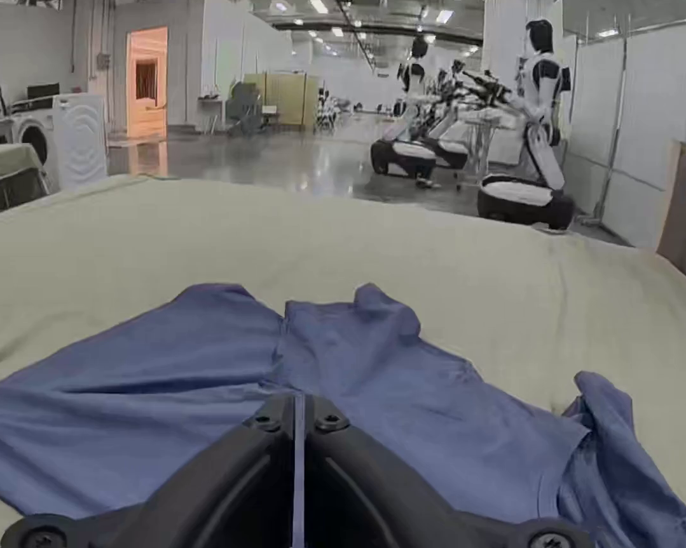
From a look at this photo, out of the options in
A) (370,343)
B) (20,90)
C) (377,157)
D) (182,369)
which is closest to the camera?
(182,369)

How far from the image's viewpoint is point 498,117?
3.158 metres

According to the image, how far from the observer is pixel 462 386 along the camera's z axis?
14.00 inches

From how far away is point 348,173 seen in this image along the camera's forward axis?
3874 mm

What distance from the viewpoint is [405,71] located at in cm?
328.1

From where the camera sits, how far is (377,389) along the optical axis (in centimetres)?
34.6

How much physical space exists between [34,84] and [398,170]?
7088 mm

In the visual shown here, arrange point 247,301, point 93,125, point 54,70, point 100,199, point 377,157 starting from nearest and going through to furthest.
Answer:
point 247,301 < point 100,199 < point 93,125 < point 377,157 < point 54,70

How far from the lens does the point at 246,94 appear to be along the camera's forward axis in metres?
6.070

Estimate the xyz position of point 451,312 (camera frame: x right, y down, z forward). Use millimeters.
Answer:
(162, 58, 525)

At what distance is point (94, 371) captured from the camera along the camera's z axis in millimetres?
303

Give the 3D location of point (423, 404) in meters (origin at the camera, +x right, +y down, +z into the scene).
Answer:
(0.079, 0.126, 0.331)

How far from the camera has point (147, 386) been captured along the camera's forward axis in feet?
1.000

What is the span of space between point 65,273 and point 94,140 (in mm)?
2520

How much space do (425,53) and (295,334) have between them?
3.824 metres

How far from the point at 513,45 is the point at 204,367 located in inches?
244.63

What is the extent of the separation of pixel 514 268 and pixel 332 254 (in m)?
0.376

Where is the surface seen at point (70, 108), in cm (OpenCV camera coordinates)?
(-195.0, -118.3, 190.5)

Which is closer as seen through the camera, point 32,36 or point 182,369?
point 182,369

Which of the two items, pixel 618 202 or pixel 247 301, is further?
pixel 618 202

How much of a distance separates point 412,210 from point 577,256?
1.565ft

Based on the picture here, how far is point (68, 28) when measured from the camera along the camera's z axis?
4842mm

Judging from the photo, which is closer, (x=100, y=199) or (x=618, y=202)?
(x=100, y=199)
